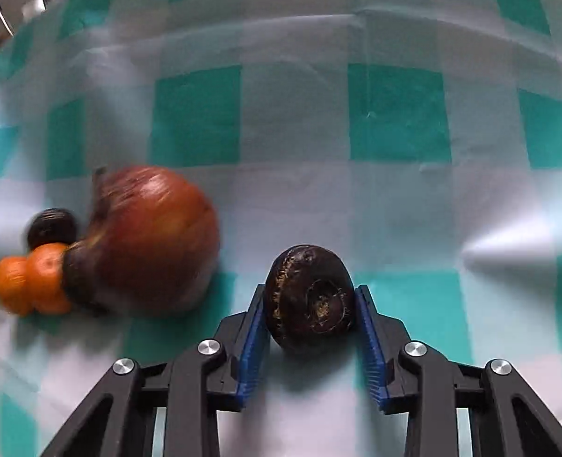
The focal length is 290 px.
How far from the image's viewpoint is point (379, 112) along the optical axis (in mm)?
133

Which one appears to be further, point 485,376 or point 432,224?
point 432,224

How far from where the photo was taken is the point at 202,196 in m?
0.12

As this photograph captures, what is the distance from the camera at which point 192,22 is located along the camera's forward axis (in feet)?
0.45

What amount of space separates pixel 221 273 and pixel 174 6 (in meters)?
0.17

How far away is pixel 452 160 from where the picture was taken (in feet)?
0.42

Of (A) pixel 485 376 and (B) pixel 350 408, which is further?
(B) pixel 350 408

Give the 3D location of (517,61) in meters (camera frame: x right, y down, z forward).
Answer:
(0.147, -0.108, 0.113)

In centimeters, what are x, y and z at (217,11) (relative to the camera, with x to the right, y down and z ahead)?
(-4.2, -12.7, 13.2)

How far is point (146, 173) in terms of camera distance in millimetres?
103

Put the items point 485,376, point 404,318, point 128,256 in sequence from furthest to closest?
point 404,318
point 128,256
point 485,376

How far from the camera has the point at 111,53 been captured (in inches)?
5.67

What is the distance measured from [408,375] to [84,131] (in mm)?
221

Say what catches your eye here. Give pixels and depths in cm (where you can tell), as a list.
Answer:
- wrinkled red apple (155,239): 9.6 cm
- teal checked tablecloth (394,118): 13.3 cm
- small dark fruit (51,227)
- dark round fruit (308,303): 10.5 cm

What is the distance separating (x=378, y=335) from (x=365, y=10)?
0.16m

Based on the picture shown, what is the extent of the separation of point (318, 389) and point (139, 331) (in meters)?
0.09

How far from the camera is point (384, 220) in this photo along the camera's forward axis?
13.4 cm

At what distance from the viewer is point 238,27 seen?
134 millimetres
